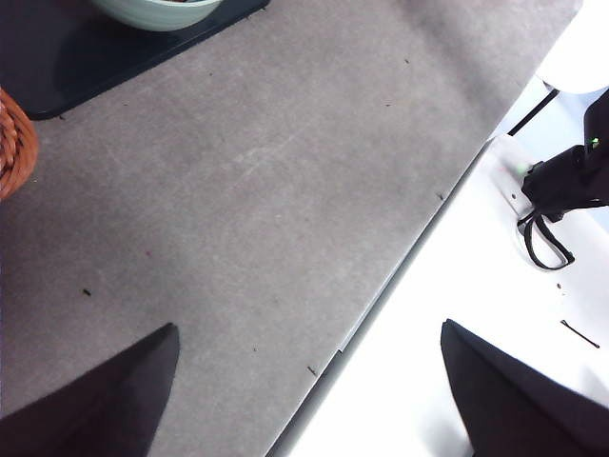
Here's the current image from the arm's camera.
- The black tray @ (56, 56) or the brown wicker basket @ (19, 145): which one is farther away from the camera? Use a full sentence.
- Between the brown wicker basket @ (19, 145) and the black tray @ (56, 56), the one that lies farther from the camera is the black tray.
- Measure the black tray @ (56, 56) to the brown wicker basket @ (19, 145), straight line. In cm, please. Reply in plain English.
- Straight-line distance, the black tray @ (56, 56) to the brown wicker basket @ (19, 145): 11.9 centimetres.
